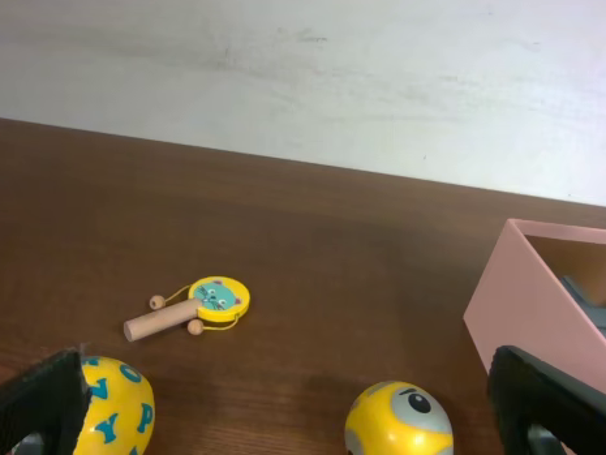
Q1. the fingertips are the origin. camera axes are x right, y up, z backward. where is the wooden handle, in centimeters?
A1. (-9.7, -3.8, -21.2)

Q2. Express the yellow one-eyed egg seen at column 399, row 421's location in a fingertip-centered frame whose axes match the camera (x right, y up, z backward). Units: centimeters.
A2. (5.6, -6.9, -12.0)

